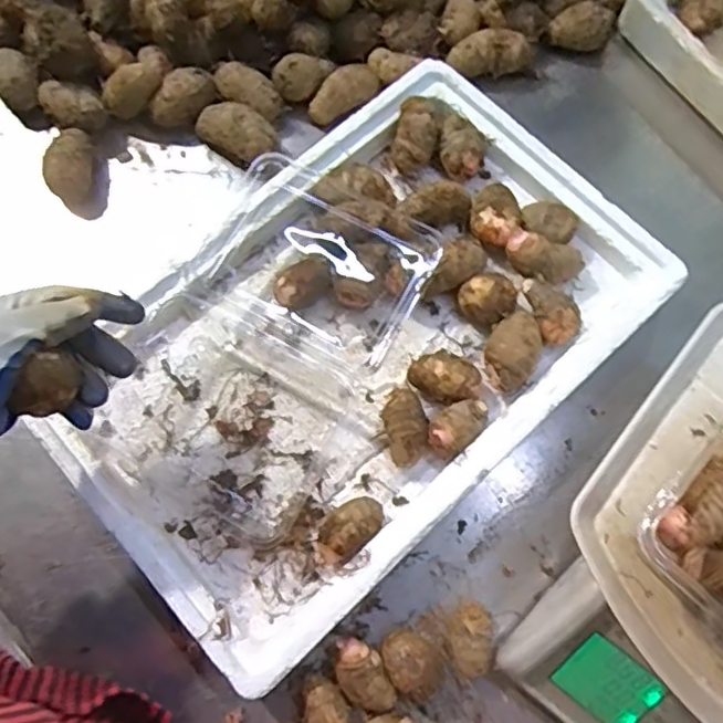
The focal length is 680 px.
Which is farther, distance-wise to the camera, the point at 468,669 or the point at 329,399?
the point at 329,399

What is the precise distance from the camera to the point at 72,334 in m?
0.43

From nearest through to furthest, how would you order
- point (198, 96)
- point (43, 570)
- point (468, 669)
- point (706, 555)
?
point (706, 555), point (468, 669), point (43, 570), point (198, 96)

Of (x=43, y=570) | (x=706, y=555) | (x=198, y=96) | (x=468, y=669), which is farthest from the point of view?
(x=198, y=96)

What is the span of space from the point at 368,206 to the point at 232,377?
17.9 centimetres

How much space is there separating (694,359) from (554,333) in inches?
4.73

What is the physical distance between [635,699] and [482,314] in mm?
290

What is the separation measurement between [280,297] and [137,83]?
26.9 cm

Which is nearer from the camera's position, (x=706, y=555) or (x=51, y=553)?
(x=706, y=555)

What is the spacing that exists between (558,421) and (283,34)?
1.440 ft

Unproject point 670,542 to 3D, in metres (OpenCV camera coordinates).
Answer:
(0.172, 0.101, 0.376)

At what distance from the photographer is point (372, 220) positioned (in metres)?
0.56

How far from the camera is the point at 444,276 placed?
0.55 metres

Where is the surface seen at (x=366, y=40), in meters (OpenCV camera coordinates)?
(0.005, -0.307, 0.645)

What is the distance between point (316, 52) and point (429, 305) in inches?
11.49

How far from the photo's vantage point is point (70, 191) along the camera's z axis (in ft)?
2.09

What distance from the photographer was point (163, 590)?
0.48 metres

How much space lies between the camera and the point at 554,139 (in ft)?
2.11

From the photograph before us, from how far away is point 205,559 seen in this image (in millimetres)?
517

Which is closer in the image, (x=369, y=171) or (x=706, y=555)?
(x=706, y=555)

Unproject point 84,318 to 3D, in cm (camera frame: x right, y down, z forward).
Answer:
(-17.5, -2.7, 42.8)

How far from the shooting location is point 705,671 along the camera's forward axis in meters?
0.39

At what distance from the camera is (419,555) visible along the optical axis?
1.723 feet
